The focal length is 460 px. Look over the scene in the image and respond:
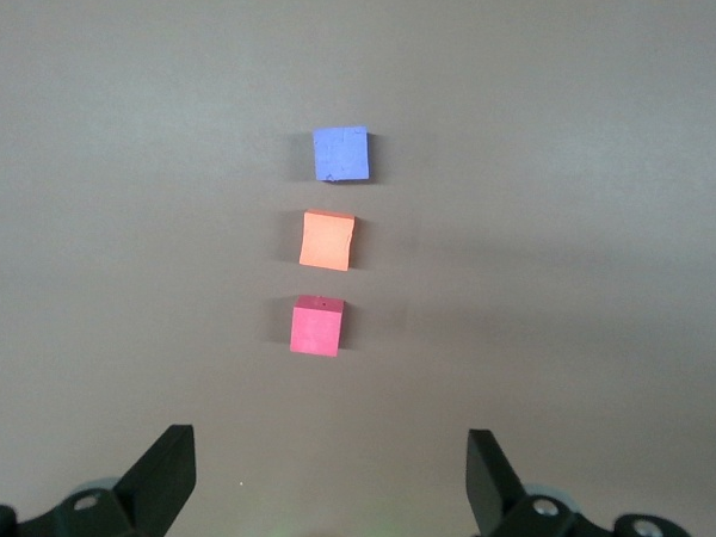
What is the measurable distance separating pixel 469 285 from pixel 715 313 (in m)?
0.346

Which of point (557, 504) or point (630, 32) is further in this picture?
point (630, 32)

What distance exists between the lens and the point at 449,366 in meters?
0.648

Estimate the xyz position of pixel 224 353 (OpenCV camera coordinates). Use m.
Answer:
(-0.187, 0.120, 0.648)

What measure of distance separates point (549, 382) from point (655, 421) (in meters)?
0.174

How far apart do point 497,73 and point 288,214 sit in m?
0.315

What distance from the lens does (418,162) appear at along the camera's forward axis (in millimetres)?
595

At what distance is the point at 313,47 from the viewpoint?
569mm

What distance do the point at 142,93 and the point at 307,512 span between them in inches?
24.96

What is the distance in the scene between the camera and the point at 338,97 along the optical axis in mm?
581

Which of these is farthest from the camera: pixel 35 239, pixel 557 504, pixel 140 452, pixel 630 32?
pixel 140 452

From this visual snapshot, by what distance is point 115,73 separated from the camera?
22.74 inches

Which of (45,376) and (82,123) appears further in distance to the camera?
(45,376)

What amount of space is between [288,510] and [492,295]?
0.447m

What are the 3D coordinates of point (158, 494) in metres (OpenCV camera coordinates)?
(-0.054, 0.061, 0.122)

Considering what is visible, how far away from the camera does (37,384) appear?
0.659 meters

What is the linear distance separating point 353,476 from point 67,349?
45.2cm

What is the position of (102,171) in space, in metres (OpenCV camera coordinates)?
(-0.332, -0.126, 0.601)

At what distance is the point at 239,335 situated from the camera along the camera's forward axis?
0.643 metres

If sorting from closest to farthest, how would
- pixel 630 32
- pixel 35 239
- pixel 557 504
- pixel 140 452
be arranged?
pixel 557 504
pixel 630 32
pixel 35 239
pixel 140 452

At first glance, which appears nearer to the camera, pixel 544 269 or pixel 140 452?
pixel 544 269

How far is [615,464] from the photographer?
2.216 feet

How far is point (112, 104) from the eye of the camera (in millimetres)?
585
